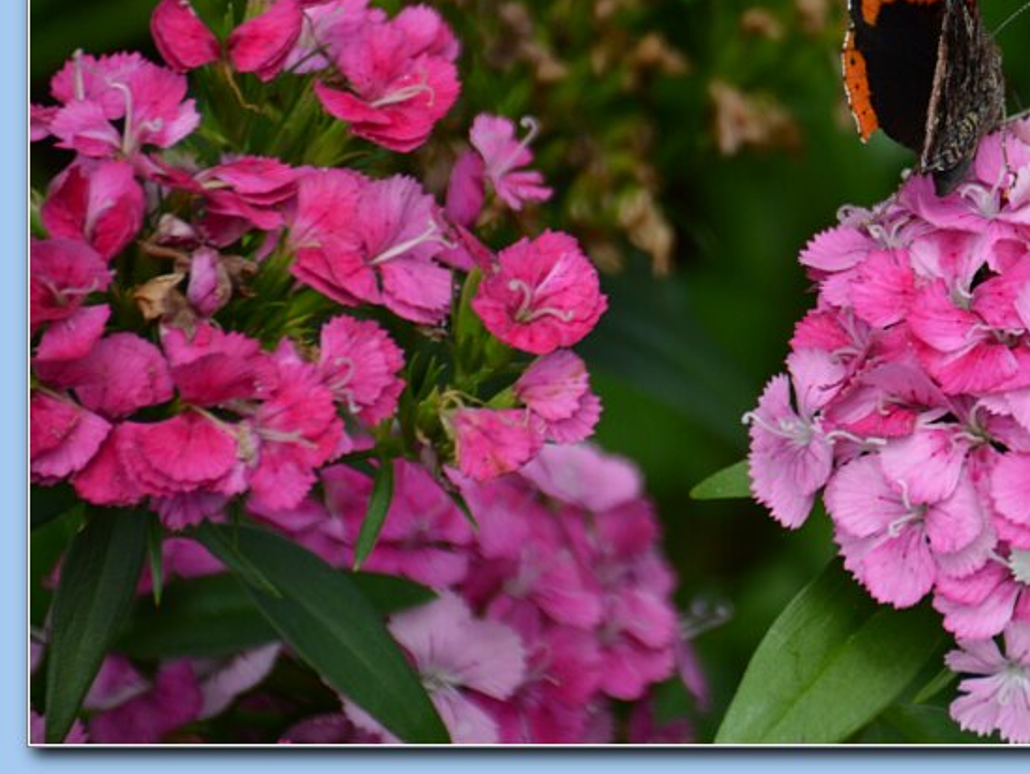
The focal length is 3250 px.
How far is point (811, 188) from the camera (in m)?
0.490
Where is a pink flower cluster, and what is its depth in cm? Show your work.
Location: (487, 625)
Endpoints: (105, 669), (673, 578)
Size in the image = sqrt((673 - 105)^2 + (669 - 578)^2) = 575 px
Physical size: about 6.1 cm
Depth = focal length * physical size / size in the image = 3250 * 6.1 / 575 = 34.5 cm
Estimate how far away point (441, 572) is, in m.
0.343
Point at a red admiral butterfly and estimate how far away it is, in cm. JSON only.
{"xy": [916, 29], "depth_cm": 33.9}
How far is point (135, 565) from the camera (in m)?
0.319
